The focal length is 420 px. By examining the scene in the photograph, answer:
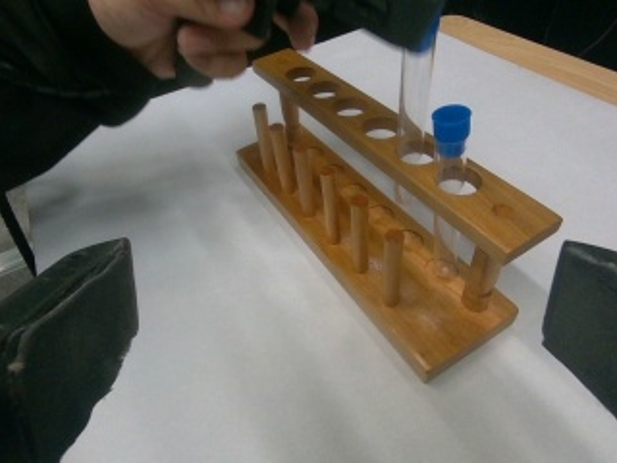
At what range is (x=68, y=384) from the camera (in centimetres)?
6.5

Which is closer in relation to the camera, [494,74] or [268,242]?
[268,242]

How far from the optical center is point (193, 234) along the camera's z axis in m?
0.320

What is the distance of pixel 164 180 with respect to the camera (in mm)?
370

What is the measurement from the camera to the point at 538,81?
1.408 feet

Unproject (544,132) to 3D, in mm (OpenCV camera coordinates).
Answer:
(206, -87, 370)

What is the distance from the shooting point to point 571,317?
8.0 centimetres

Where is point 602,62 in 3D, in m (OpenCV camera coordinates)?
(0.943, -0.542, 1.362)

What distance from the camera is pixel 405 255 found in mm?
270

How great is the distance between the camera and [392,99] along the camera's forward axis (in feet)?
1.408

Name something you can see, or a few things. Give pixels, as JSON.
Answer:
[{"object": "rack", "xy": [429, 232]}]

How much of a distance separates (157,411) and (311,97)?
212mm

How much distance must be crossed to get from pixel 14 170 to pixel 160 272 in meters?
0.121

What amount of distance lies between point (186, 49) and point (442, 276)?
194 mm

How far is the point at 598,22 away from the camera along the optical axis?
1.277m

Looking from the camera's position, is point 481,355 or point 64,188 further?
point 64,188

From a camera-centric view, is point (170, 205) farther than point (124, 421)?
Yes

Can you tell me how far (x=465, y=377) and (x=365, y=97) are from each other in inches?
6.97
